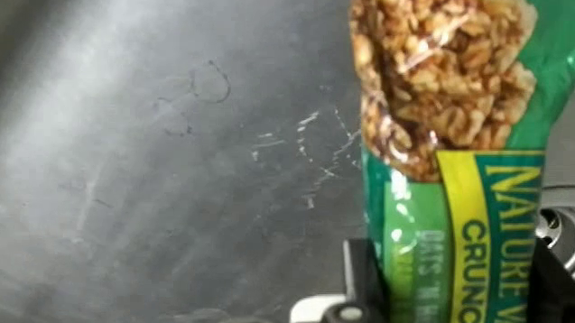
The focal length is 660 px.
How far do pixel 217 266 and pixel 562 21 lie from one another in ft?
0.719

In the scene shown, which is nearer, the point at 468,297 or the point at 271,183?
the point at 468,297

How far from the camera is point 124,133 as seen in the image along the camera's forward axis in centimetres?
28.1

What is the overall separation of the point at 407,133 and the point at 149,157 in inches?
6.84

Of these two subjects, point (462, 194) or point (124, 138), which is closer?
point (462, 194)

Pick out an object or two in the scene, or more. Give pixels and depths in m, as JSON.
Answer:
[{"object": "green wrapped crunchy bar", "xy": [462, 72], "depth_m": 0.129}, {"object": "sink floor", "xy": [147, 189], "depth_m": 0.293}]

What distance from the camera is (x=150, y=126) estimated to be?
27.9 centimetres

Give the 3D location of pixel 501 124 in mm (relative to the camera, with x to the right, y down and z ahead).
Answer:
(43, -8, 131)

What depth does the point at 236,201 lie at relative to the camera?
0.295 metres

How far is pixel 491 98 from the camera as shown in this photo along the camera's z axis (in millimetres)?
130

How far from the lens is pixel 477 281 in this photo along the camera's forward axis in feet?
0.461

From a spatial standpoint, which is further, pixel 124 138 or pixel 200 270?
pixel 200 270

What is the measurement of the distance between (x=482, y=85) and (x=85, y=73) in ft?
0.606

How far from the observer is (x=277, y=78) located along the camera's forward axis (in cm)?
26.6

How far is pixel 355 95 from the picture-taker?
0.268m

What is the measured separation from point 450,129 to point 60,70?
18.6 cm

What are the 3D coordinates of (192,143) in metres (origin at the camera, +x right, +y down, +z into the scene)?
(-0.040, -0.007, 0.282)

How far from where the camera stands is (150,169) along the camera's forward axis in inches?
11.38
